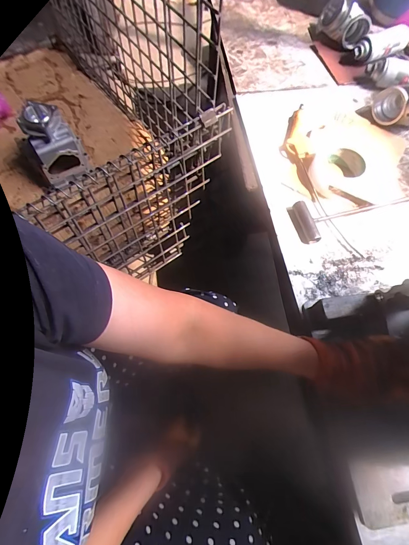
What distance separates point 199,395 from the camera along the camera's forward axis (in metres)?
0.99

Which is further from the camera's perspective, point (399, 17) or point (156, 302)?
point (399, 17)

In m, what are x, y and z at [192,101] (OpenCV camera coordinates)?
(-0.028, -0.400, 0.713)

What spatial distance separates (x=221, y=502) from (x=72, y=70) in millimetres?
1341

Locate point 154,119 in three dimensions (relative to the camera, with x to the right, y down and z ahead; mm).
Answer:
(-155, -472, 941)

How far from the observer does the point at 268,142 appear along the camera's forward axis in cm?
67.5

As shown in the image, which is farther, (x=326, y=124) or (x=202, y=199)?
(x=202, y=199)

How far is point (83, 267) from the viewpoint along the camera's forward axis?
25.1 centimetres

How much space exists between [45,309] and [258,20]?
39.30 inches

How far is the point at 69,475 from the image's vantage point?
263mm

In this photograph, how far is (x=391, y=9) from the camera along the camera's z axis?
2.772 ft

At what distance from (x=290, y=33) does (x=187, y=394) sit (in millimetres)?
1105

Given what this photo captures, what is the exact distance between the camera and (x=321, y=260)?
56.1 centimetres

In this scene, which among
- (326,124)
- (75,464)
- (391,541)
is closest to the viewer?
(75,464)

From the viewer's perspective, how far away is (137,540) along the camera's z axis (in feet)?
1.43

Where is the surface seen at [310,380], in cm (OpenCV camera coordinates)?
(14.5, 14.7, 41.6)

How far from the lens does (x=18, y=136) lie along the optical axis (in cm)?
100.3

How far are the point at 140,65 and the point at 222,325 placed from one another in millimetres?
775

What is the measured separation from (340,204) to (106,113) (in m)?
0.88

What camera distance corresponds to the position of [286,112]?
71.6 centimetres

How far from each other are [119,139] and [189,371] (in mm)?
820

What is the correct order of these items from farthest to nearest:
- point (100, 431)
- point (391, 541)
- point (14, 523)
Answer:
point (391, 541) > point (100, 431) > point (14, 523)

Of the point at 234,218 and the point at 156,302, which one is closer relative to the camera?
the point at 156,302
